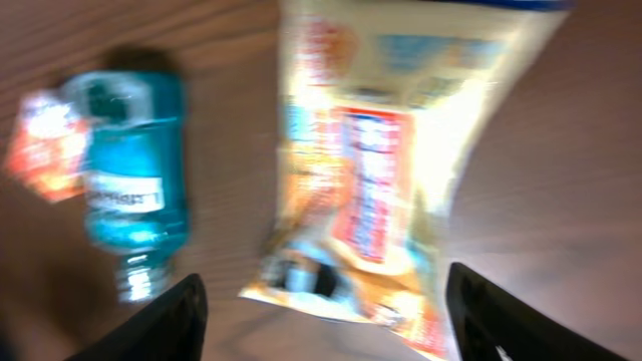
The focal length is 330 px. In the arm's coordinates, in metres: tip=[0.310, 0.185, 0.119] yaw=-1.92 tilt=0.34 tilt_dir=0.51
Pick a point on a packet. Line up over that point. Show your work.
Packet: at (399, 98)
Where the gripper would land: (370, 192)
Error right in the image ≈ 0.016 m
Error up in the image ≈ 0.061 m
Image right, in the arm's axes = (cos(yaw), sin(yaw)) = (cos(-1.92), sin(-1.92)) = (-0.342, -0.940)
Image up, in the arm's axes = (-sin(yaw), cos(yaw)) = (0.940, -0.342)
Move = error right × image right + error up × image up = 0.016 × (-0.342, -0.940) + 0.061 × (0.940, -0.342) = (0.052, -0.036) m
New position = tip + move = (0.310, 0.185) + (0.052, -0.036) = (0.362, 0.149) m
Distance to move = √(0.052² + (-0.036)²) = 0.063 m
Lined up already (within 0.02 m)? 0.063 ≥ 0.02, so no
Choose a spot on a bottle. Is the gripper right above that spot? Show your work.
Bottle: at (130, 101)
Where the gripper would land: (370, 192)
Error right in the image ≈ -0.153 m
Error up in the image ≈ 0.059 m
Image right, in the arm's axes = (cos(yaw), sin(yaw)) = (cos(-1.92), sin(-1.92)) = (-0.342, -0.940)
Image up, in the arm's axes = (-sin(yaw), cos(yaw)) = (0.940, -0.342)
Move = error right × image right + error up × image up = -0.153 × (-0.342, -0.940) + 0.059 × (0.940, -0.342) = (0.108, 0.124) m
New position = tip + move = (0.310, 0.185) + (0.108, 0.124) = (0.418, 0.309) m
Distance to move = √(0.108² + 0.124²) = 0.164 m
Lined up (within 0.02 m)? 0.164 ≥ 0.02, so no
